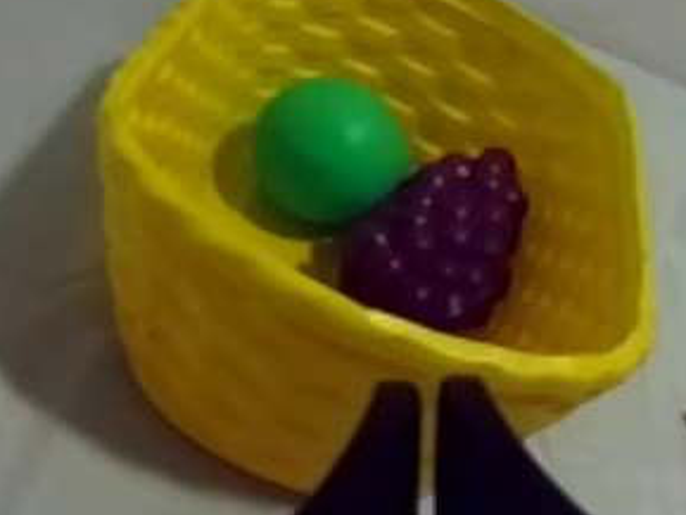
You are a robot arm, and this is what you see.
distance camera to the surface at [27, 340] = 32.7 centimetres
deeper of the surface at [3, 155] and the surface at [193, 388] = the surface at [3, 155]
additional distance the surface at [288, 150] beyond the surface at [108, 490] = 9.5 centimetres
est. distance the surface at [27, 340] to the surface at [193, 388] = 8.0 centimetres
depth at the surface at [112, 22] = 48.9 centimetres
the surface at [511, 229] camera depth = 37.2 centimetres
